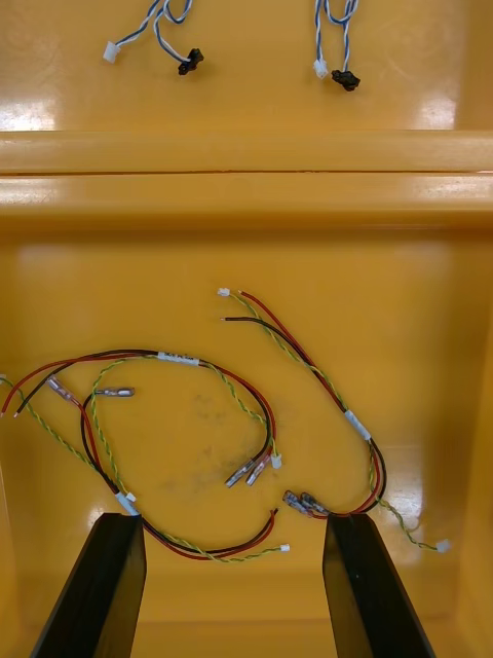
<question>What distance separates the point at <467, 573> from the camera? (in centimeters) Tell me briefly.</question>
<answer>Seen from the camera, the point at <467, 573> lies at a depth of 26.7 cm.</answer>
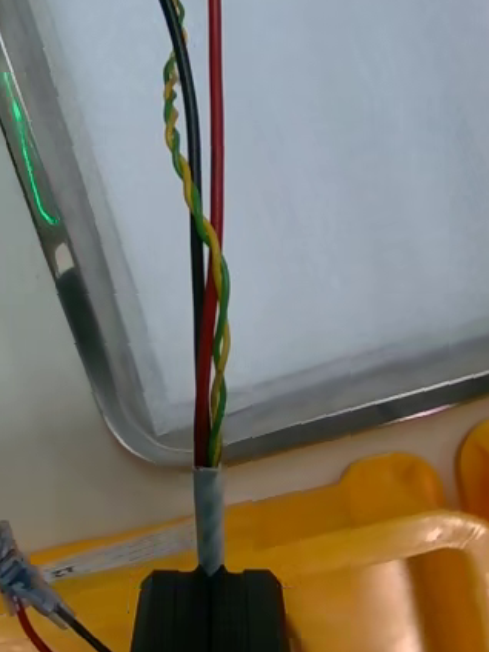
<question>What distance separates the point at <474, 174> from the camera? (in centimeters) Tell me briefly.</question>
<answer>Seen from the camera, the point at <474, 174> lies at a depth of 25.9 cm.</answer>
